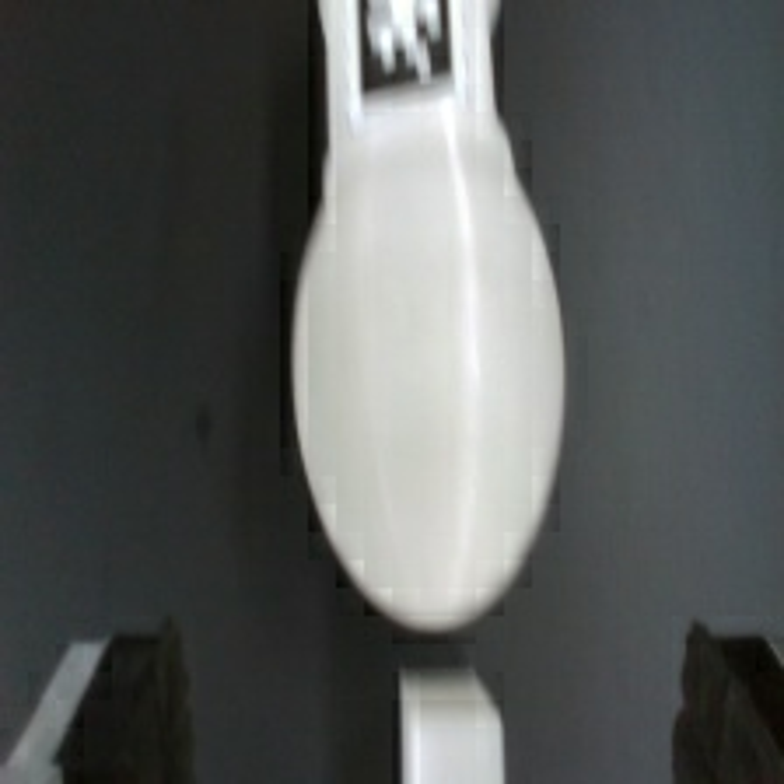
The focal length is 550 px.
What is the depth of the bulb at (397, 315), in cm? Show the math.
Actual span ≈ 5.4 cm
Edge pixels: (295, 315), (558, 315)
Span in pixels = 558 - 295 = 263 px
Depth = focal length × actual span / span in pixels = 550 × 5.4 / 263 = 11.3 cm
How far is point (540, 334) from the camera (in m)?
0.109
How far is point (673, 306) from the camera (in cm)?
16.2
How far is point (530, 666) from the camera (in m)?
0.152
